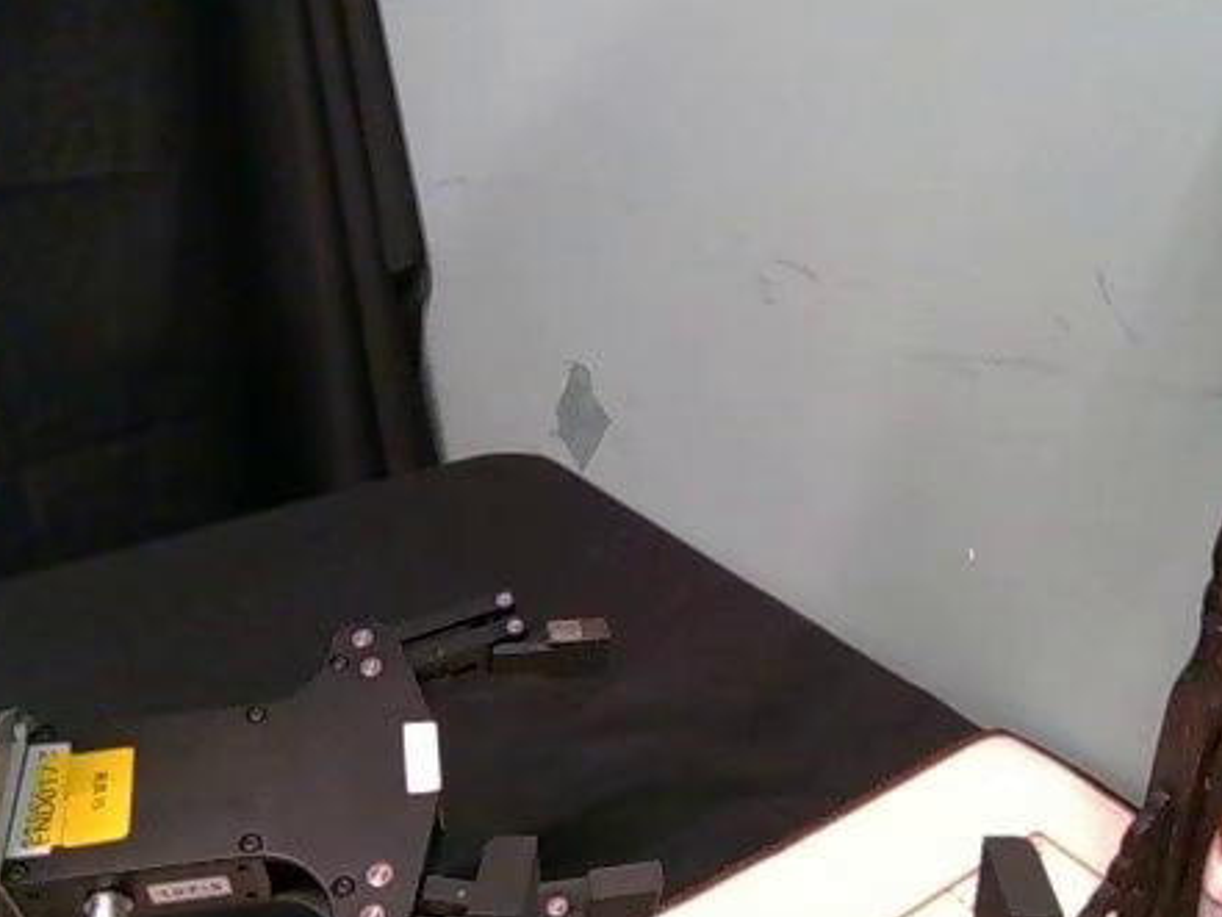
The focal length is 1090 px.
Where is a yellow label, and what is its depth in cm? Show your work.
Position in the image: (101, 777)
Edge pixels: (62, 796), (131, 796)
Apparent size = 131 - 62 = 69 px
Real size: about 1.6 cm
Depth = focal length * real size / apparent size = 1090 * 1.6 / 69 = 25.3 cm
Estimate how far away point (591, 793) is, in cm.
45.4
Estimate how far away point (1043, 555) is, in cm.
45.1
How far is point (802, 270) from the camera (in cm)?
52.9
